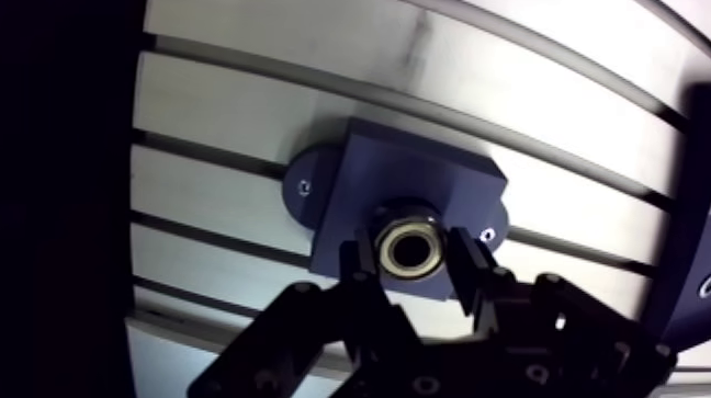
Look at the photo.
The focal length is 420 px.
[request] Under 0.077 meters from the camera, the dark blue housing at column 396, row 180? Write 1 for yes and 0 for no.
[reply] 0
[request] Under 0.12 meters from the camera, the bearing at column 410, row 246? Write 1 for yes and 0 for no.
[reply] 0
[request] Under 0.097 meters from the camera, the surface at column 347, row 15? Write 1 for yes and 0 for no.
[reply] 0
